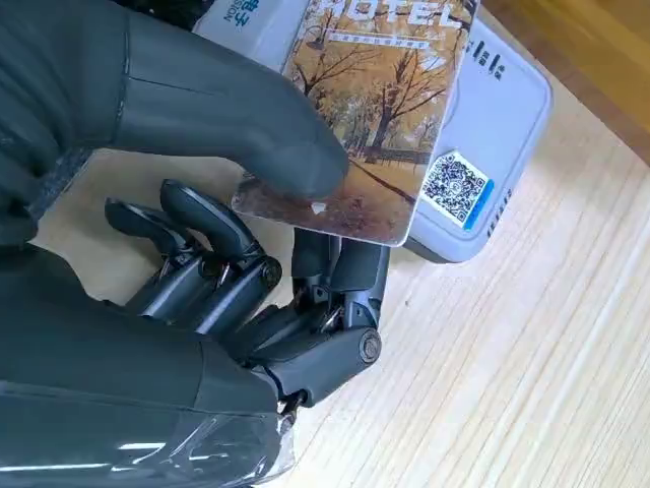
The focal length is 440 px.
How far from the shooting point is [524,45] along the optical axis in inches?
8.60

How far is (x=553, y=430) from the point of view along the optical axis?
22.9 centimetres

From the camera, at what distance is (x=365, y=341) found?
128 millimetres

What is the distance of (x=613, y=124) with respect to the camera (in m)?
0.23

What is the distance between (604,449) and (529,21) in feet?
0.76

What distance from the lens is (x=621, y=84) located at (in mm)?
202

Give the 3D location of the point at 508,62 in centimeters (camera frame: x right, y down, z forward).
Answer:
(7.6, -7.5, 17.9)

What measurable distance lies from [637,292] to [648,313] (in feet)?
0.05

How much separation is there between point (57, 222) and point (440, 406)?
18.1 centimetres

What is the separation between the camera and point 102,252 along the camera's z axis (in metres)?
0.17

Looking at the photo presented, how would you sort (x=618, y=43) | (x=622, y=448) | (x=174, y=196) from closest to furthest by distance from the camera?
(x=174, y=196) → (x=618, y=43) → (x=622, y=448)

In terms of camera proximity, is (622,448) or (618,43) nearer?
(618,43)

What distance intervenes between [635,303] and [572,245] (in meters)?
0.06

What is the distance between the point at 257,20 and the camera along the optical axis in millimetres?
151

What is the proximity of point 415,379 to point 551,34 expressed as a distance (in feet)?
0.57

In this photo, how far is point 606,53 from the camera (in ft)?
0.63

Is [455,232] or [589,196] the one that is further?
[589,196]

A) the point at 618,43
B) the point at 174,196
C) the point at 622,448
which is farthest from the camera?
the point at 622,448

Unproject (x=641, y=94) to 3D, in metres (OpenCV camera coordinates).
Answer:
(0.148, -0.070, 0.199)

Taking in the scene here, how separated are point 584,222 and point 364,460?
0.541ft

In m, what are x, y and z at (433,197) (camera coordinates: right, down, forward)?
(0.042, -0.018, 0.171)

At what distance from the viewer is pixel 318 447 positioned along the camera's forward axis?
19.0cm
